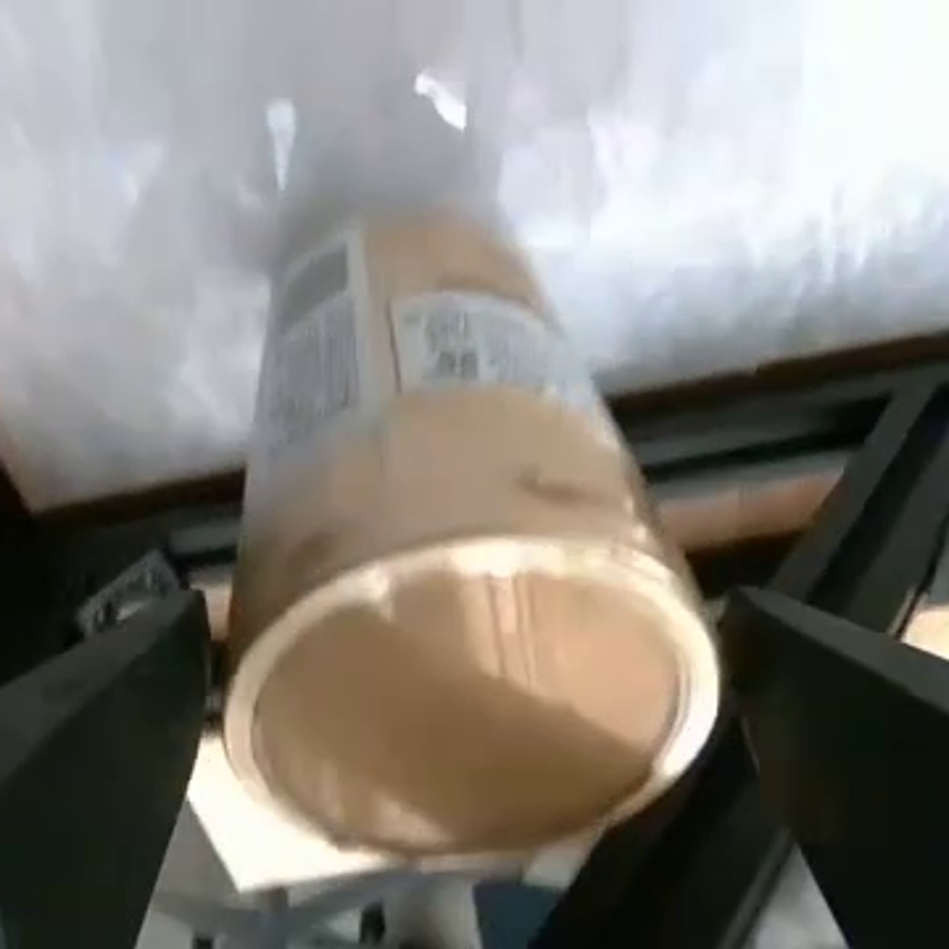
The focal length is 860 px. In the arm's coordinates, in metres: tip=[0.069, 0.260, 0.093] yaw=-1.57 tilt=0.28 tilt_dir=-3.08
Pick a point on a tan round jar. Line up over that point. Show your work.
Tan round jar: at (446, 557)
Going straight down, the gripper lands at: (469, 622)
Error right in the picture ≈ -0.004 m
Error up in the picture ≈ 0.021 m
Picture right, in the arm's axes = (cos(yaw), sin(yaw)) = (cos(-1.57), sin(-1.57)) = (0.001, -1.000)
Picture up, in the arm's axes = (-sin(yaw), cos(yaw)) = (1.000, 0.001)
Move = error right × picture right + error up × picture up = -0.004 × (0.001, -1.000) + 0.021 × (1.000, 0.001) = (0.021, 0.004) m
Target = tip + move = (0.069, 0.260) + (0.021, 0.004) = (0.090, 0.264) m
Length of the move = √(0.021² + 0.004²) = 0.021 m
Lined up already (within 0.02 m)? 0.021 ≥ 0.02, so no
